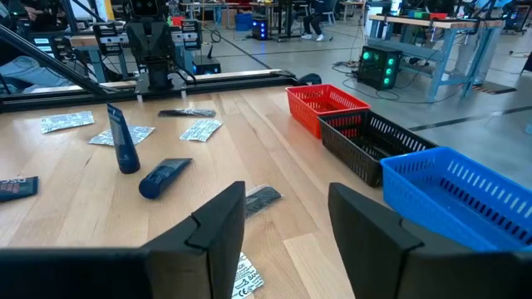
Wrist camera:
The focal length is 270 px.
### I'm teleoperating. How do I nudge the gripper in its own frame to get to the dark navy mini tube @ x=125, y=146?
Left 21.1 cm; down 7.8 cm; forward 26.4 cm.

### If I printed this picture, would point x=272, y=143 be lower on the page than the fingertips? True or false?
False.

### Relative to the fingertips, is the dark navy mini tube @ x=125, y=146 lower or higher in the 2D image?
Higher.

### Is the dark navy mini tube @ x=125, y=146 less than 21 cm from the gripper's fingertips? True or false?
False.

